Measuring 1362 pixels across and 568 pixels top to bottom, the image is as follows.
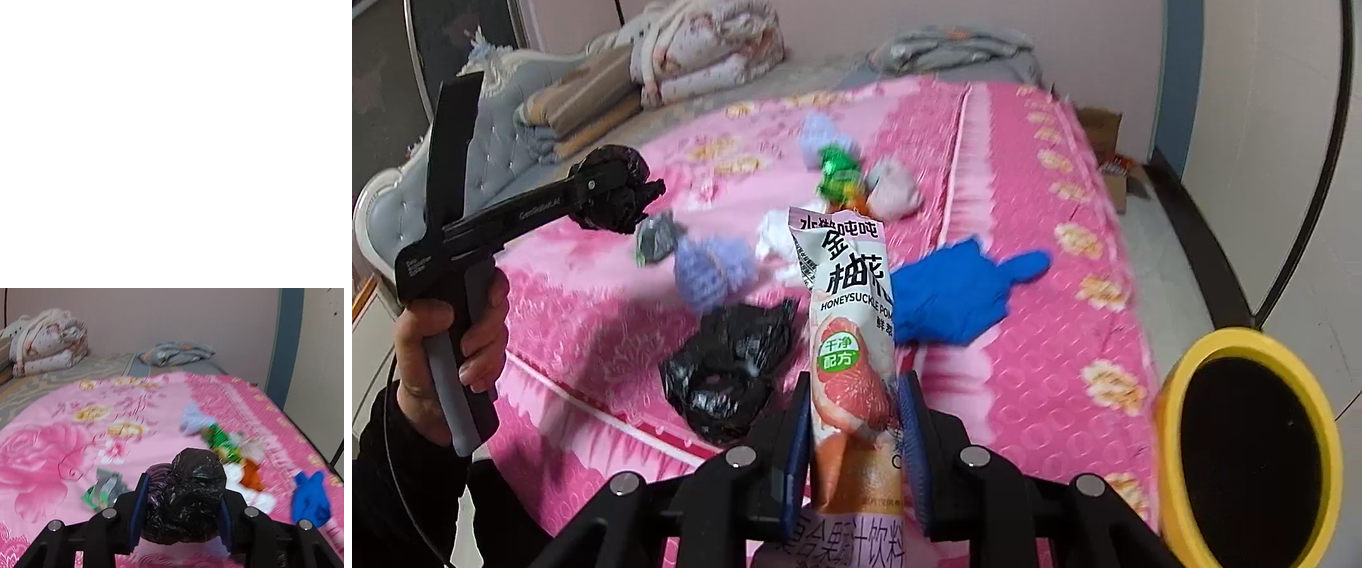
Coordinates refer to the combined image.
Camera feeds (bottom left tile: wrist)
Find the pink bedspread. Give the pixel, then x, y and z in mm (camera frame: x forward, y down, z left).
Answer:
(36,443), at (348, 34, 313)

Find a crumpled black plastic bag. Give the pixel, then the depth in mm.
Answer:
[188,498], 96 mm

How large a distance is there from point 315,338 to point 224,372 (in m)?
0.795

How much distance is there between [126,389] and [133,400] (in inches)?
4.09

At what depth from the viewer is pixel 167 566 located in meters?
0.169

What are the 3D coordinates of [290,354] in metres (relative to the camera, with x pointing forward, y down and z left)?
(1.289, -0.642, -1.017)

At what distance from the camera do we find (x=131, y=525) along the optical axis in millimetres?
75

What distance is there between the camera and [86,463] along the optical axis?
333 millimetres

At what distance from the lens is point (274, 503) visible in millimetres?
226

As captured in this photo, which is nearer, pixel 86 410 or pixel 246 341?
pixel 86 410

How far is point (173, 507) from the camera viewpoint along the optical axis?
9.7cm

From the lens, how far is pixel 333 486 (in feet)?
0.878

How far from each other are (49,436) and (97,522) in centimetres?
40.1

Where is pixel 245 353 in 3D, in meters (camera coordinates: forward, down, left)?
(1.610, -0.719, -0.705)

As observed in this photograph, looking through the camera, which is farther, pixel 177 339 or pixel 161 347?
pixel 177 339

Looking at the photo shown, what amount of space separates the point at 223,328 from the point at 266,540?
1777 millimetres

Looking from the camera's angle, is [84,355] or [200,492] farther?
[84,355]

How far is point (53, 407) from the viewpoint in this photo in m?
0.519

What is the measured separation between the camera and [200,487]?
9.6 cm
